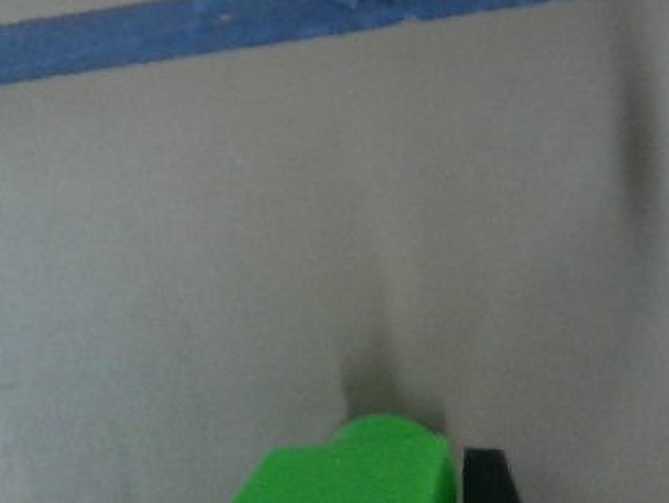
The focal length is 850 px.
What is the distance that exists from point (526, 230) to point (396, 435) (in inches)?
1.82

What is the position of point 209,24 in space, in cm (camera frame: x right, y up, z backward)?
(-2.2, 3.9, -14.7)

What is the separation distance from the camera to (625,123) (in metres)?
0.15

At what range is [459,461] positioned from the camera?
169 millimetres

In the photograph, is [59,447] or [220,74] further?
[59,447]

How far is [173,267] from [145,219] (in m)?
0.01

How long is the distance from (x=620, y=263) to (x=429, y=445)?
4.9cm

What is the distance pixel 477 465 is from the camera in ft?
0.49

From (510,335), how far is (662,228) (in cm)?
3.4

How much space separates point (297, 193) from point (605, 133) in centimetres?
5.6

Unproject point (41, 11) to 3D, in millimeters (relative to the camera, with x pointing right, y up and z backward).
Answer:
(-51, 41, -147)

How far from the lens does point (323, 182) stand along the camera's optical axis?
15.4 centimetres

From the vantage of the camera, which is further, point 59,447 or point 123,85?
point 59,447

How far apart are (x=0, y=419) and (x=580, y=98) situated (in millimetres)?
125

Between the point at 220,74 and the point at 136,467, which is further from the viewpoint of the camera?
the point at 136,467

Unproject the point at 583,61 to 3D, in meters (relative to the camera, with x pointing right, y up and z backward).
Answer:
(0.044, 0.033, -0.146)

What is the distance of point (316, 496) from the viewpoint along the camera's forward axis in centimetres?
13.2

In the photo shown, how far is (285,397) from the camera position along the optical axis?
6.52 inches

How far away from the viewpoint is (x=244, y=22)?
0.480 ft

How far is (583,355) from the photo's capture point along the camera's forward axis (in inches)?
6.35

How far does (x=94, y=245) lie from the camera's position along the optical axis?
6.24 inches
